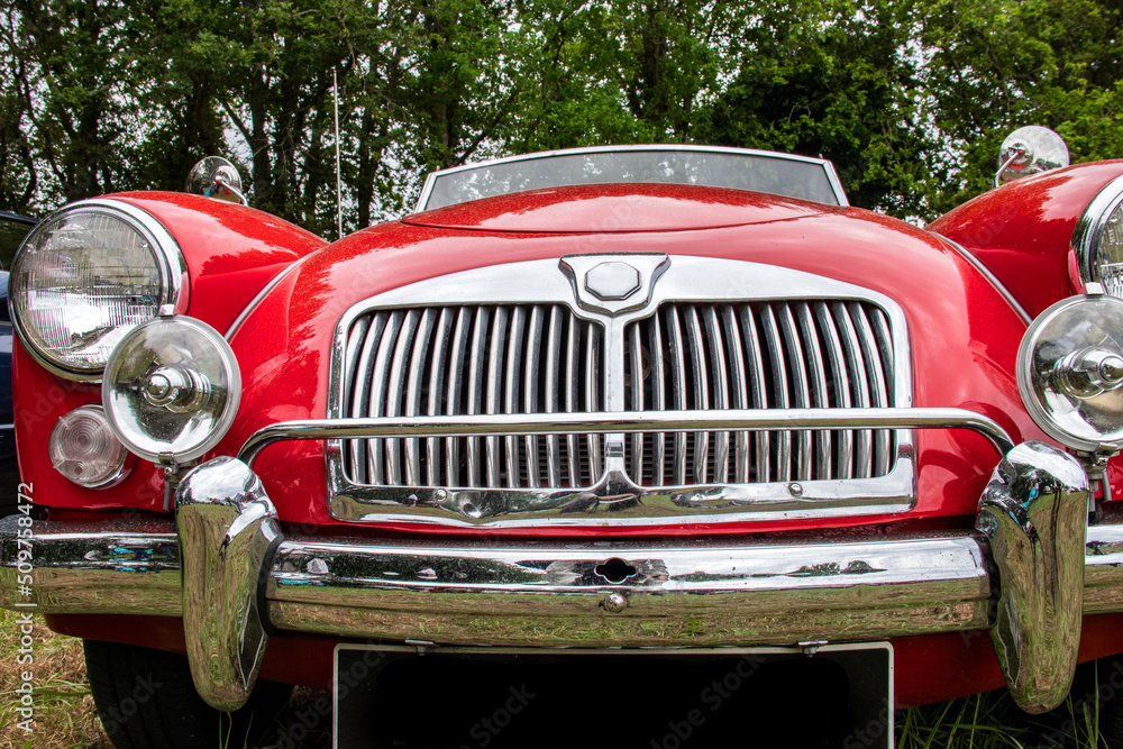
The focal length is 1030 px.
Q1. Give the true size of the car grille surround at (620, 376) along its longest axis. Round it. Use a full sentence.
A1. At its longest, the car grille surround at (620, 376) measures roughly 2 feet.

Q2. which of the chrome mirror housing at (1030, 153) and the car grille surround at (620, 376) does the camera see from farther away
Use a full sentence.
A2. Of the pair the chrome mirror housing at (1030, 153) and the car grille surround at (620, 376), the one farther out is the chrome mirror housing.

